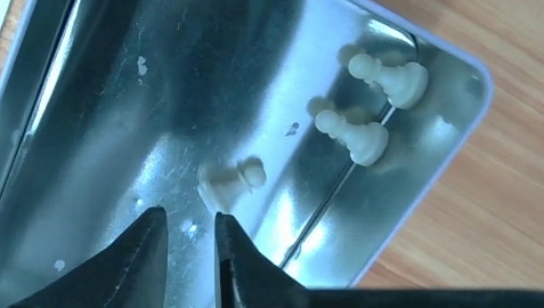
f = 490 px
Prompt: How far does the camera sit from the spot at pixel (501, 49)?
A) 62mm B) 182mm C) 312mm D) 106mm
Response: B)

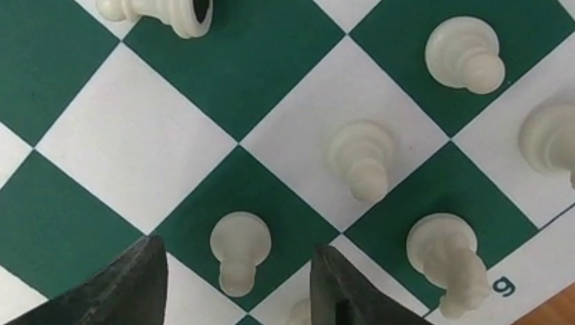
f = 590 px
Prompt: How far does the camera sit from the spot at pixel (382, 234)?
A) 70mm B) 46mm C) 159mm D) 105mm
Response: C)

